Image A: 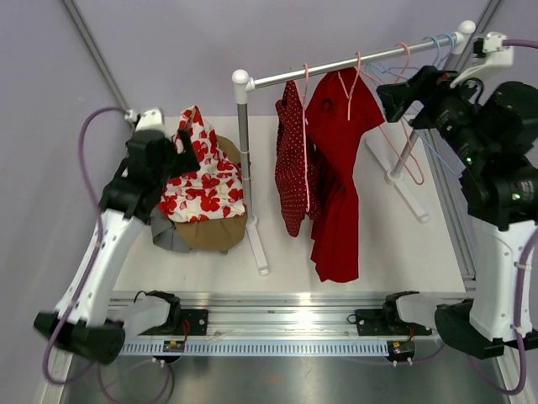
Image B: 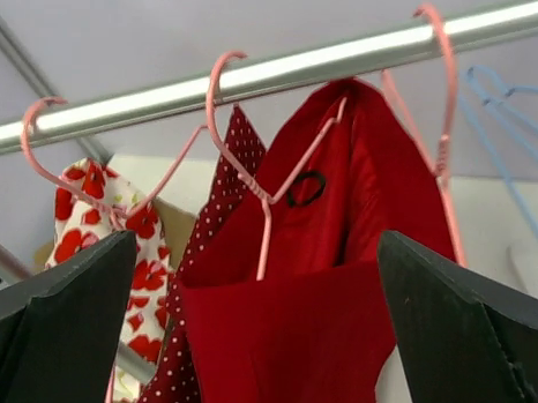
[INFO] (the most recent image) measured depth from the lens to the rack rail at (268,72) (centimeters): 20.5
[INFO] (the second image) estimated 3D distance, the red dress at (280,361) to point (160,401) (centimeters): 9.6
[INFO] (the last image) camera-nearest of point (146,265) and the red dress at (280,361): red dress at (280,361)
